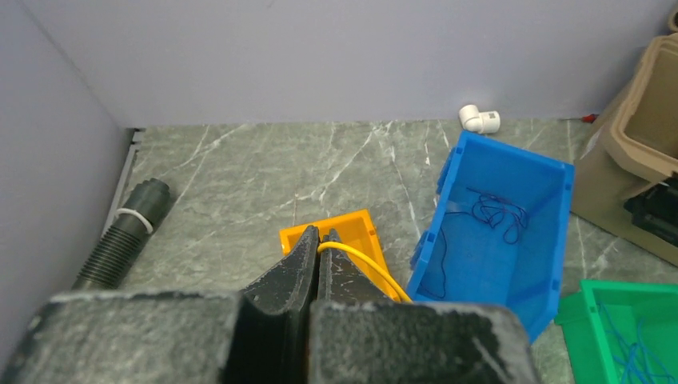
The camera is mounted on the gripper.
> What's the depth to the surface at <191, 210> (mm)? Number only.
544
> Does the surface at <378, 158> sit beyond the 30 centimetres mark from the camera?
Yes
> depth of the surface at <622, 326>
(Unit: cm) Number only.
45.5
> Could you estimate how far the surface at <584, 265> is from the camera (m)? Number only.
0.498
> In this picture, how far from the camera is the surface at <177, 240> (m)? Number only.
0.520
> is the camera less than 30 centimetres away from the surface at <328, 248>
Yes
